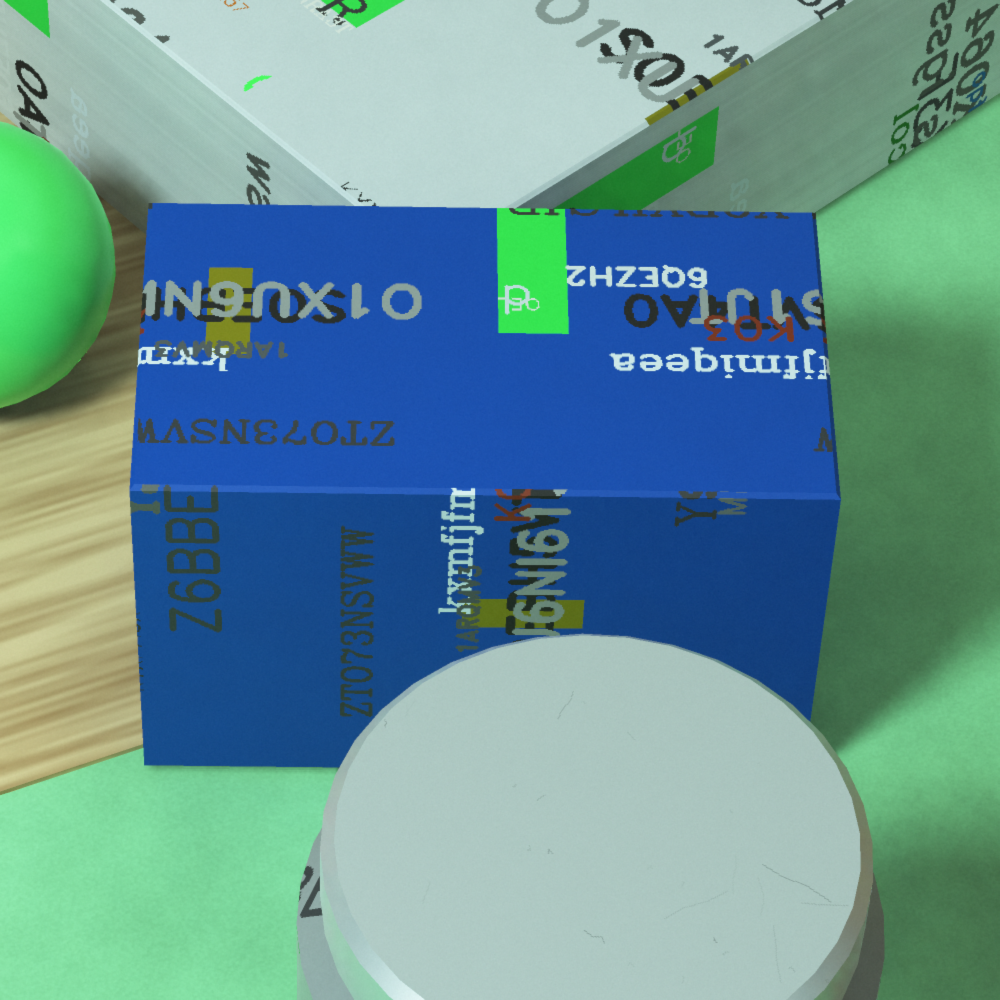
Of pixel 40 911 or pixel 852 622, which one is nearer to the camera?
pixel 40 911

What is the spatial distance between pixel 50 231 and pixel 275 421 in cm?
9.2

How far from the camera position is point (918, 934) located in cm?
73.5

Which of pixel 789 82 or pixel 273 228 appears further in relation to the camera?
pixel 789 82

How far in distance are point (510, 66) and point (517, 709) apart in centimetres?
22.1

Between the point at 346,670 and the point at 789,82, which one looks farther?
the point at 789,82

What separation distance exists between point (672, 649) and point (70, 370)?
0.714 feet

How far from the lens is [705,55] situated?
2.631ft

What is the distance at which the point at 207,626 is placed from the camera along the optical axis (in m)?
0.724

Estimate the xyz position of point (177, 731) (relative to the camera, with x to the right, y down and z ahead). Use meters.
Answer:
(-0.058, 0.042, 0.746)

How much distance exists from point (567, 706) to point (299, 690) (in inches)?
5.33

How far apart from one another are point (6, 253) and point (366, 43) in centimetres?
8.4

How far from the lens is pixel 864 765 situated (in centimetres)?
76.0

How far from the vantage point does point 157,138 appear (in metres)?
0.819

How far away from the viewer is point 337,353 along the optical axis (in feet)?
2.358

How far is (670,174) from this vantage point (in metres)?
0.805

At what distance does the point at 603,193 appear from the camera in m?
0.792

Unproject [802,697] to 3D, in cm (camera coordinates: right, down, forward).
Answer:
(5.4, 3.5, 74.0)

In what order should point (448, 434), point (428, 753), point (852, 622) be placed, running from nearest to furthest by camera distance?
point (428, 753), point (448, 434), point (852, 622)

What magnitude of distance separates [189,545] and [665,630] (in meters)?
0.086

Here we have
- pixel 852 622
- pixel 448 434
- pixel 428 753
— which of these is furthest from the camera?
pixel 852 622

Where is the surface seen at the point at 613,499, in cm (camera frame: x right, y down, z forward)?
(1.9, 0.0, 70.0)

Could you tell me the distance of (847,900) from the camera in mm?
588
